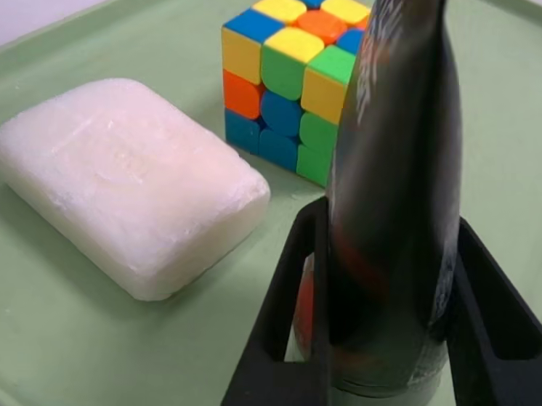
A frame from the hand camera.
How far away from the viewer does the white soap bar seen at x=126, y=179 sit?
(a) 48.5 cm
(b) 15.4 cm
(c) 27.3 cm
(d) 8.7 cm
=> b
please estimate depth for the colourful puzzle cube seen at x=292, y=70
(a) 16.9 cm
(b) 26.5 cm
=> a
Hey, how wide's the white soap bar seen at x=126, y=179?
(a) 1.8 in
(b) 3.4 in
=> b
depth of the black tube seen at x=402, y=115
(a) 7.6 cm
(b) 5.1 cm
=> a
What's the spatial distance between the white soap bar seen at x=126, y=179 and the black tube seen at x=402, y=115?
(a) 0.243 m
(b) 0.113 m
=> b
